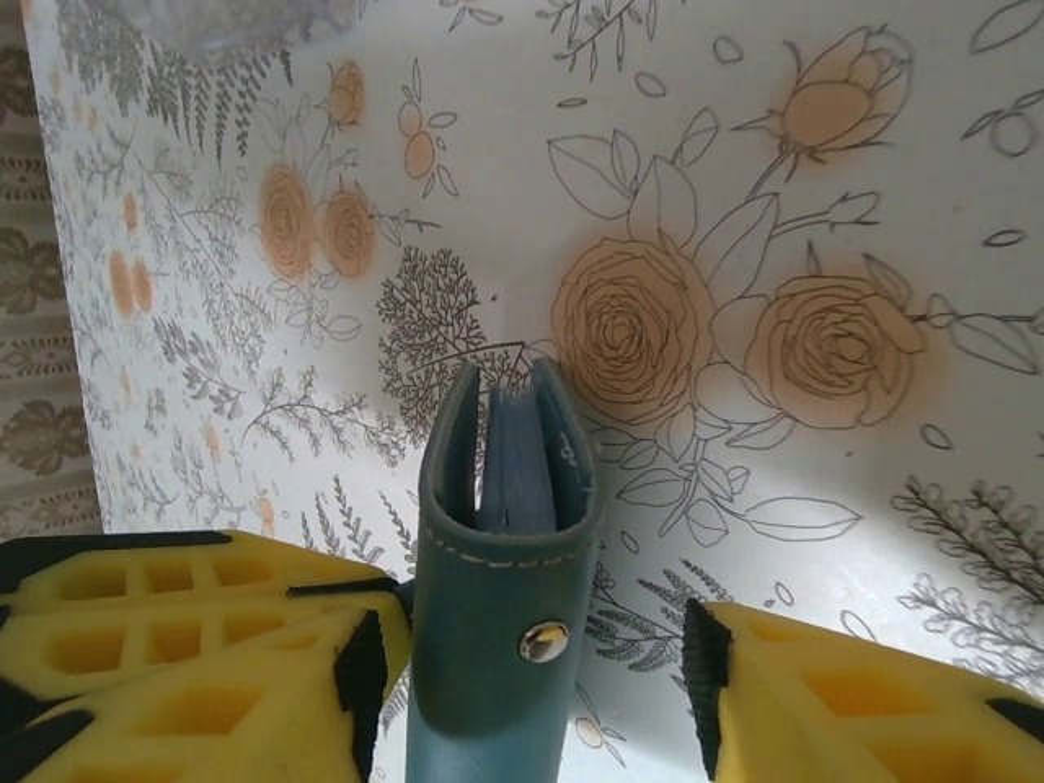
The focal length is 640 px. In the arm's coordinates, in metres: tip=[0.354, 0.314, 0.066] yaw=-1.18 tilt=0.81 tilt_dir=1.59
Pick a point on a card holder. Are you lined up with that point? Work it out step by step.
Card holder: at (501, 596)
Where the gripper would land, going straight down: (573, 611)
Gap right in the image ≈ -0.006 m
Gap up in the image ≈ 0.004 m
Image right, in the arm's axes = (cos(yaw), sin(yaw)) = (cos(-1.18), sin(-1.18)) = (0.381, -0.925)
Image up, in the arm's axes = (-sin(yaw), cos(yaw)) = (0.925, 0.381)
Move = gap right · image right + gap up · image up = -0.006 · (0.381, -0.925) + 0.004 · (0.925, 0.381) = (0.001, 0.007) m
Goal = tip + move = (0.354, 0.314) + (0.001, 0.007) = (0.355, 0.321) m
Length of the move = √(0.001² + 0.007²) = 0.007 m
Lined up (within 0.02 m)? 0.007 < 0.02, so yes
